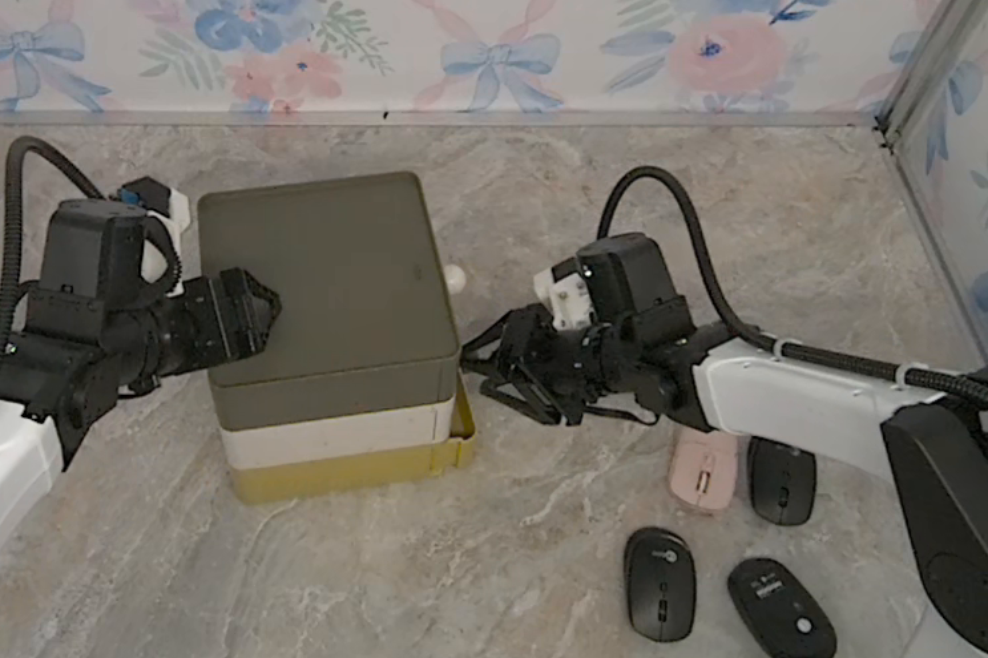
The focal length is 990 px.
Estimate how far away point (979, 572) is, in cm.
48.8
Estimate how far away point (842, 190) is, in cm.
117.2
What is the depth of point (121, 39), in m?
1.187
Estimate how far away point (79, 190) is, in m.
0.713
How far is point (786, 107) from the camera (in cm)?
127.1
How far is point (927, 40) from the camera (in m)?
1.169
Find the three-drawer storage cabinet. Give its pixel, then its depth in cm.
(357, 378), 77.3 cm
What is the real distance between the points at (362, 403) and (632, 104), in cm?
65.0
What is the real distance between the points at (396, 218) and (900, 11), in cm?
70.4
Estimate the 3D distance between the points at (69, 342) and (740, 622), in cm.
62.2
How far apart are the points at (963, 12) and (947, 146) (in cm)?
17.0
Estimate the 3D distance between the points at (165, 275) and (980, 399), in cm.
49.1
